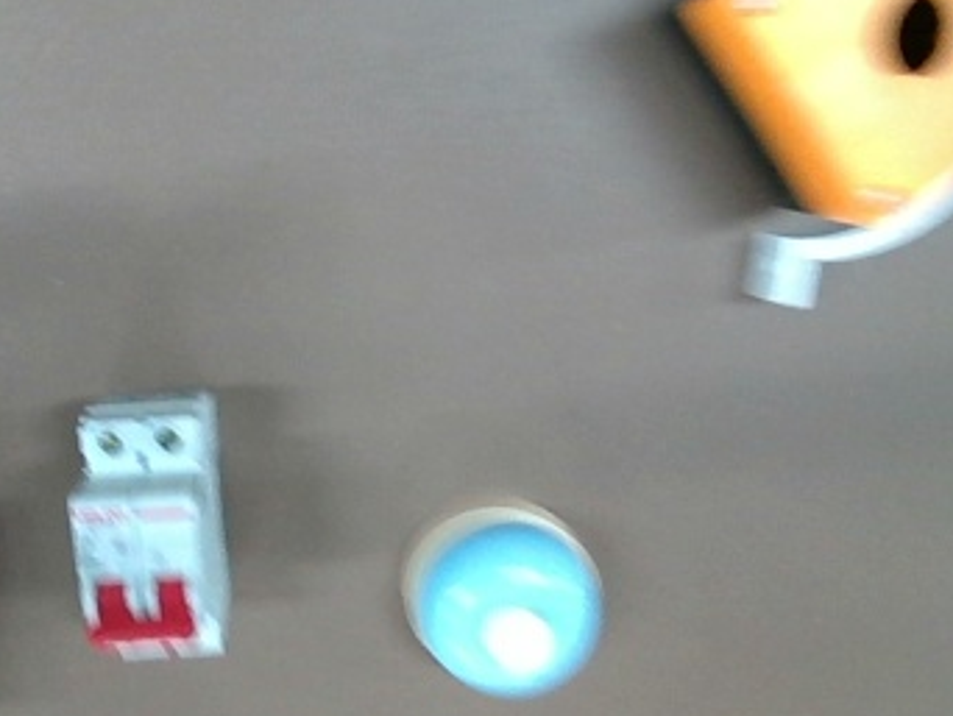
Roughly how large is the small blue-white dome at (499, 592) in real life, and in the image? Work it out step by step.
True size ≈ 6.8 cm
Edges: (434, 527), (578, 671)
Apparent size = √((578 - 434)² + (671 - 527)²) = 204 px
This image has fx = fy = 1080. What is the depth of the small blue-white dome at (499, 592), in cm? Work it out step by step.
Distance = focal length · true size / apparent size = 1080 · 6.8 / 204 = 36.0 cm
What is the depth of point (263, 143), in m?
0.34
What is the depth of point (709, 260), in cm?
35.2
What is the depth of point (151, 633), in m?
0.32
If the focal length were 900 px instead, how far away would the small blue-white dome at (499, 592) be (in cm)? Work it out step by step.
Distance = focal length · true size / apparent size = 900 · 6.8 / 204 = 30.0 cm
